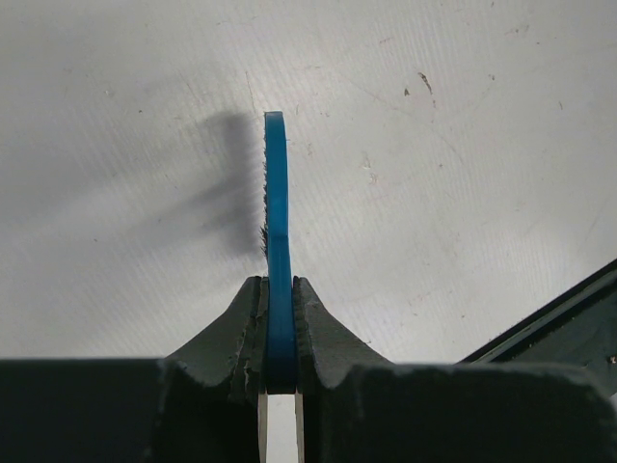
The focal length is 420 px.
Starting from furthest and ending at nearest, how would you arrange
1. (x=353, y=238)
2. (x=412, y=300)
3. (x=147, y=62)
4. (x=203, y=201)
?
(x=412, y=300)
(x=353, y=238)
(x=203, y=201)
(x=147, y=62)

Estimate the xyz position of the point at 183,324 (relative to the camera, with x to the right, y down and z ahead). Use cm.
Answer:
(-8.0, 6.0, 26.8)

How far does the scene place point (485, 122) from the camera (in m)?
0.313

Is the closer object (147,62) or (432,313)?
(147,62)

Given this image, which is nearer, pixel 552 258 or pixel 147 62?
pixel 147 62

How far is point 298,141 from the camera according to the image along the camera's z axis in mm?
265

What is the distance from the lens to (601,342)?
440 millimetres

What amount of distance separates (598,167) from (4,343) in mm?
460

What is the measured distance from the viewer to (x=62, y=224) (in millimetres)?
227

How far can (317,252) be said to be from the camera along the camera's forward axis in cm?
29.1

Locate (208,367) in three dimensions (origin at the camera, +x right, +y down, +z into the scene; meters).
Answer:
(-0.017, 0.023, 0.071)

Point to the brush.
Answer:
(275, 193)

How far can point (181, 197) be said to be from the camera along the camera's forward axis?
0.247 meters

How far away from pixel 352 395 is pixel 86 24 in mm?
237

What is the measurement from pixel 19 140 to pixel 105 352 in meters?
0.132

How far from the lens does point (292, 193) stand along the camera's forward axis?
0.894 feet

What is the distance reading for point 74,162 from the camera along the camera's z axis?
22.1 cm

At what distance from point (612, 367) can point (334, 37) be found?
17.81 inches
